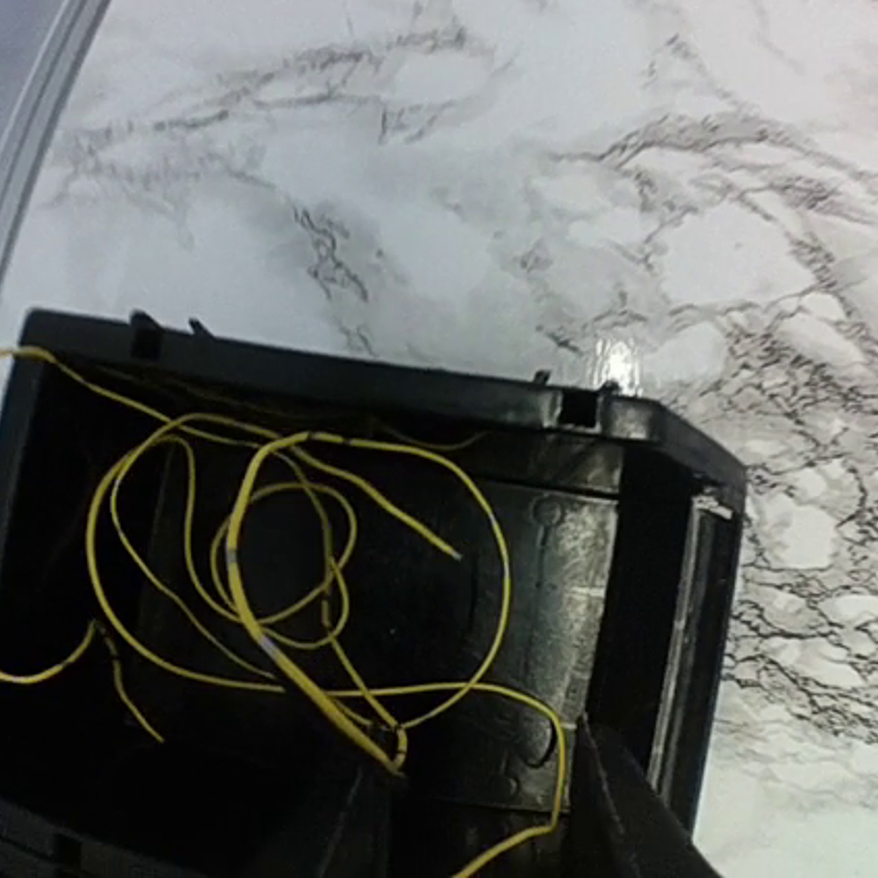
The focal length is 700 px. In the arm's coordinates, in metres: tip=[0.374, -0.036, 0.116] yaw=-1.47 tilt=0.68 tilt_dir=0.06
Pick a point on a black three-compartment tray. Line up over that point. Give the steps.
Black three-compartment tray: at (615, 499)
Spot straight below the gripper: (469, 664)
Gap right in the image ≈ 0.045 m
Gap up in the image ≈ 0.049 m
Image right, in the arm's axes = (cos(yaw), sin(yaw)) = (cos(-1.47), sin(-1.47)) = (0.101, -0.995)
Image up, in the arm's axes = (-sin(yaw), cos(yaw)) = (0.995, 0.101)
Move = gap right × image right + gap up × image up = 0.045 × (0.101, -0.995) + 0.049 × (0.995, 0.101) = (0.053, -0.040) m
New position = tip + move = (0.374, -0.036) + (0.053, -0.040) = (0.427, -0.076) m
Distance to move = √(0.053² + (-0.040)²) = 0.066 m
Lined up before the move (within 0.02 m)? 0.066 ≥ 0.02, so no
